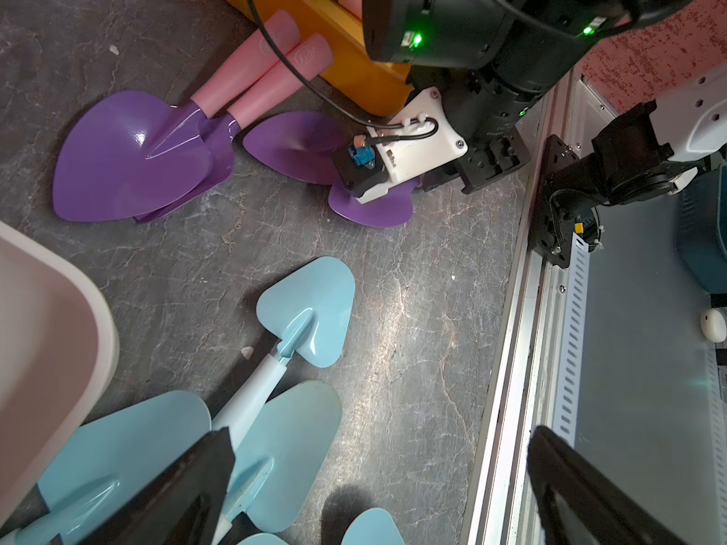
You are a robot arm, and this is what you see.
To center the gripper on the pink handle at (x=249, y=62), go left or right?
I'm going with left.
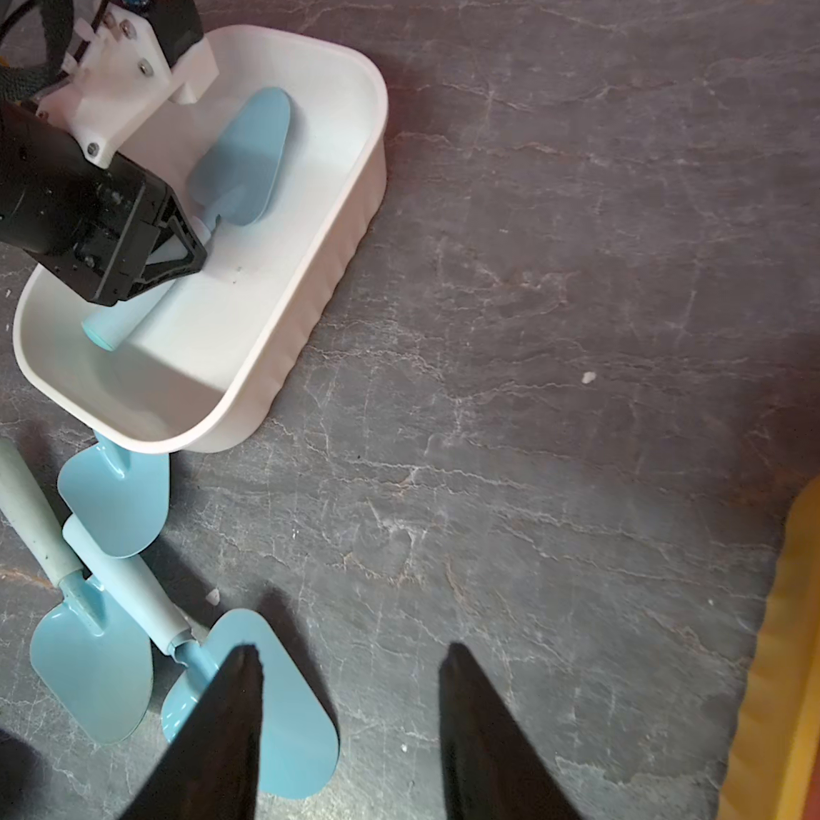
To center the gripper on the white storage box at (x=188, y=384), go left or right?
I'm going with left.
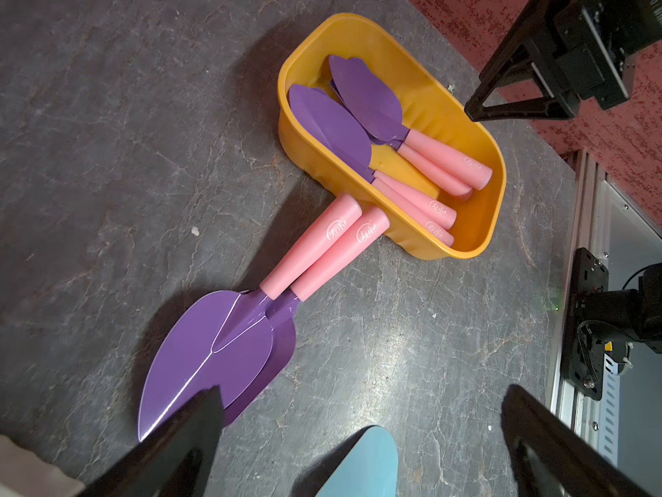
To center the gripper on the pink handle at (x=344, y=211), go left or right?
I'm going with left.
